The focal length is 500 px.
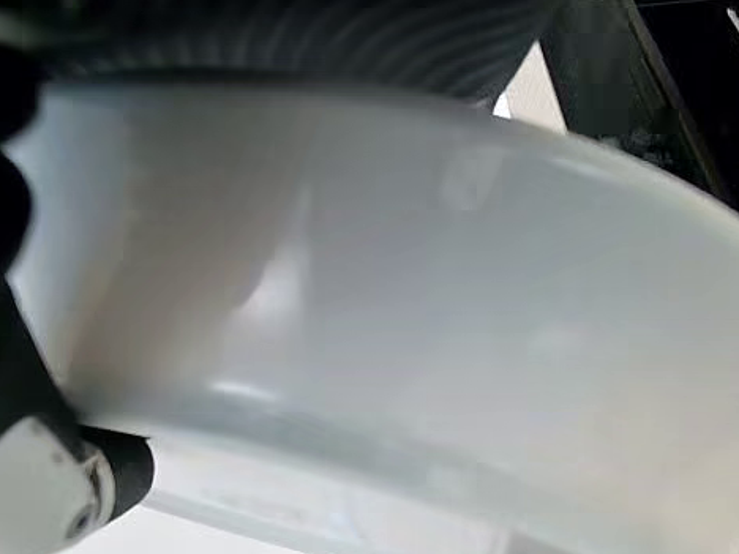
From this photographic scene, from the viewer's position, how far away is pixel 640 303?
0.237 ft

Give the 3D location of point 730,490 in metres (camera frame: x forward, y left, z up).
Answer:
(0.091, -0.060, -0.036)

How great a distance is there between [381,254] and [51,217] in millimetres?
49

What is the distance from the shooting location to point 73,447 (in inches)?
2.77

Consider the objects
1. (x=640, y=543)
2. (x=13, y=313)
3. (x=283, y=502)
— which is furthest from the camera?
(x=283, y=502)

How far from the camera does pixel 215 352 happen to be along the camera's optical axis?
0.07 metres

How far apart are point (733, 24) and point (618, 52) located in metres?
0.11

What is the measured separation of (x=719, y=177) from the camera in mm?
428

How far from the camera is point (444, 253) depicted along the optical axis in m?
0.07

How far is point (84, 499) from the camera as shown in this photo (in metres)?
0.07

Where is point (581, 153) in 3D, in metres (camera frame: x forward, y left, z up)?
(0.067, -0.026, 0.015)

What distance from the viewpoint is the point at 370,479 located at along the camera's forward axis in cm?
6.7

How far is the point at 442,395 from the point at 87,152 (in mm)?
61

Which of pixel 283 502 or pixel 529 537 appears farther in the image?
pixel 283 502

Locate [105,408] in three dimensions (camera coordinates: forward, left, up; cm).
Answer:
(7.2, 4.1, -2.0)

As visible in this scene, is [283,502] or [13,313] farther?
[283,502]

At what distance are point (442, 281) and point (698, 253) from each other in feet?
0.11

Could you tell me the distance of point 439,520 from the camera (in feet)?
0.53

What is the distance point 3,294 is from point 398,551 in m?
0.17

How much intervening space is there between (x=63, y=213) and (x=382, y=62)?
0.05 metres

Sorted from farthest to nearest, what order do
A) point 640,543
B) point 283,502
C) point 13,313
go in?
point 283,502 > point 640,543 > point 13,313

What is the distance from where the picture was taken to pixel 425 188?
6.5cm
